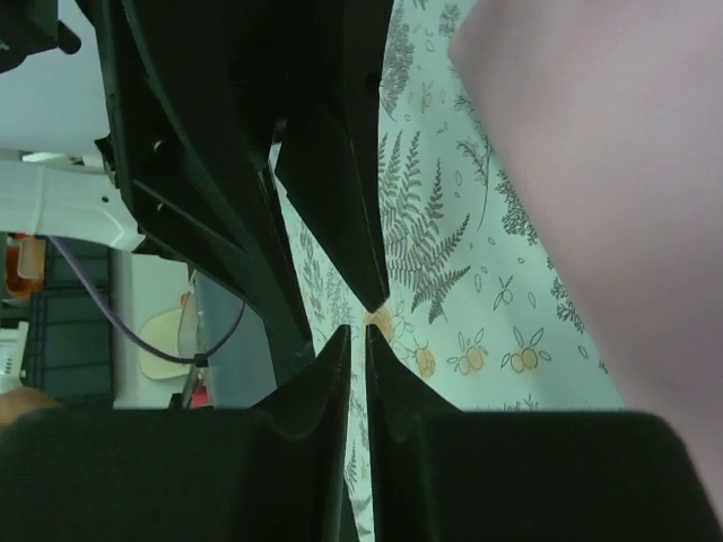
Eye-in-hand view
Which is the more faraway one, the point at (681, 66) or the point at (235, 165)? The point at (681, 66) sits farther back.
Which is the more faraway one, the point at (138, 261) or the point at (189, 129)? The point at (138, 261) sits farther back.
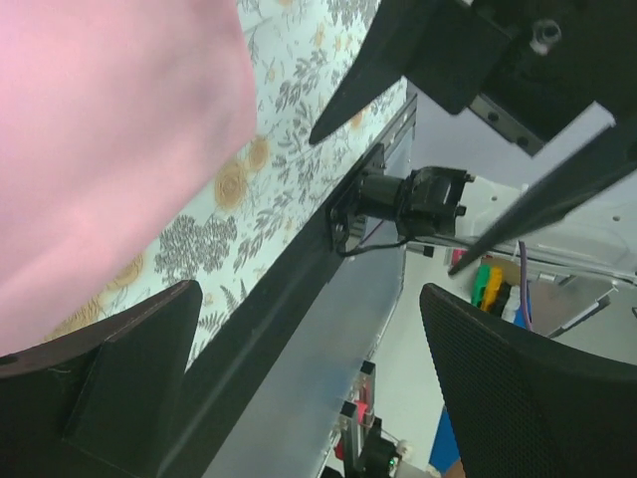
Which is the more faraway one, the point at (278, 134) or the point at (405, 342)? The point at (405, 342) sits farther back.
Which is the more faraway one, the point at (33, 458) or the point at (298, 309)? The point at (298, 309) sits farther back.
